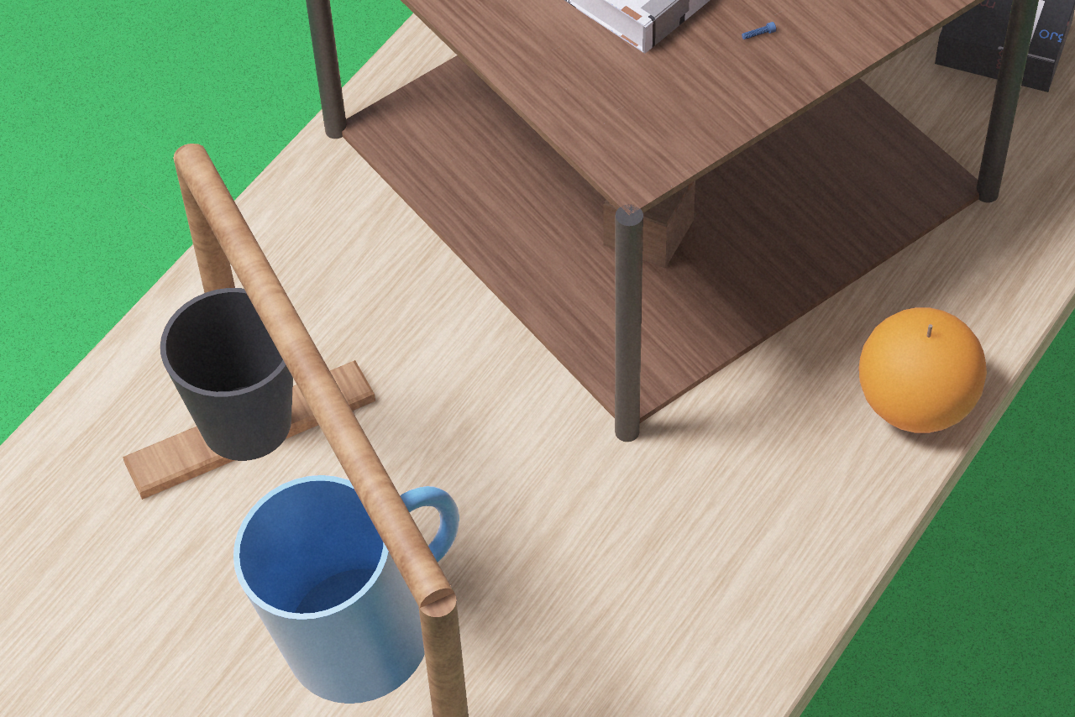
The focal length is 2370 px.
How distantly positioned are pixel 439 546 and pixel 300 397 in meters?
0.303

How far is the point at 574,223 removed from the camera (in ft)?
5.213

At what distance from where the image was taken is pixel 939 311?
1.464 m

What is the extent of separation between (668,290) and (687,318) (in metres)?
0.026

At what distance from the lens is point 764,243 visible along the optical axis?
1575 mm

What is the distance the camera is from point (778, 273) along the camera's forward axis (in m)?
1.560

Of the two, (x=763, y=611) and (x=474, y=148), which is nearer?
(x=763, y=611)

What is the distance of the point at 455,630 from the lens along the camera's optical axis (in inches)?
44.58

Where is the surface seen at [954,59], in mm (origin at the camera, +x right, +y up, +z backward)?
(293, 210, -1661)

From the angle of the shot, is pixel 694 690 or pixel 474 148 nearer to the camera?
pixel 694 690

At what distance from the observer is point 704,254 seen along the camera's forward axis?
157.1 cm

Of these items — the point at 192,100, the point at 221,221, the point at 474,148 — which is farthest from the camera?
the point at 192,100

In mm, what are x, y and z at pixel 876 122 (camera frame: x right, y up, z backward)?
(234, 163, -1635)

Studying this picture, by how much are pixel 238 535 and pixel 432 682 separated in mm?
121

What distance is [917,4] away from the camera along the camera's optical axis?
141.0 cm

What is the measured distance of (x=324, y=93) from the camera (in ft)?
5.280

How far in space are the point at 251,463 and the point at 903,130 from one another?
50.6 cm
